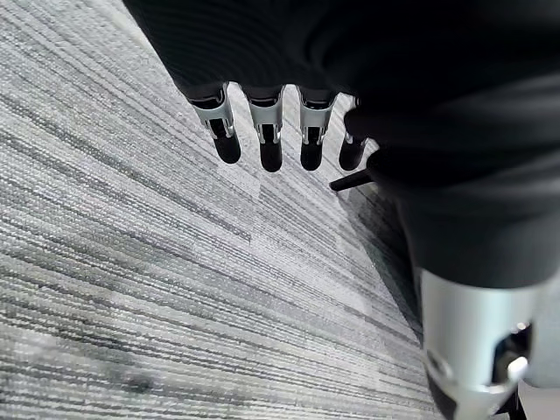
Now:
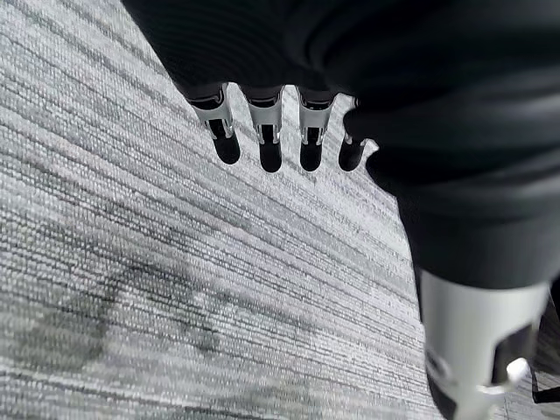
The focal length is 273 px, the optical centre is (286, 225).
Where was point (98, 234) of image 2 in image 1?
out of view
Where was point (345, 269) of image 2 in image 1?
[280, 326]
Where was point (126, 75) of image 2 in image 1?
[37, 155]
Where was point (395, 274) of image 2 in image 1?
[329, 321]
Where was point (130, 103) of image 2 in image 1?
[41, 185]
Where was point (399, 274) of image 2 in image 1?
[334, 320]
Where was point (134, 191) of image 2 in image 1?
[40, 285]
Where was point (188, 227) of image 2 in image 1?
[105, 315]
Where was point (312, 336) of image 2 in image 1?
[246, 409]
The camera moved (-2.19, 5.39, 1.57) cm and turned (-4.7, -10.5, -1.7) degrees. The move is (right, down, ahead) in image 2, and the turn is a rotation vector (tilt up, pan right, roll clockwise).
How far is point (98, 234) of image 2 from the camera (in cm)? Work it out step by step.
Same point in image 1: out of view, so can't triangulate
Estimated depth ≈ 21.3 cm
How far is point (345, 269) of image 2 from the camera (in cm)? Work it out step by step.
Same point in image 1: (280, 326)
Lens distortion: small
With the camera's turn undone = (280, 326) rotated by (4.7, 10.5, 1.7) degrees = (327, 303)
Shift in y = 303 - 269 = 34 px
Pixels from centre = 303 - 225 = 78 px
Depth = (focal length * move down - pixels from centre * move ahead) / shift = (273 * 5.39 - 78 * 1.57) / 34 = (1471.47 - 122.46) / 34 = 1349.01 / 34 = 39.7 cm
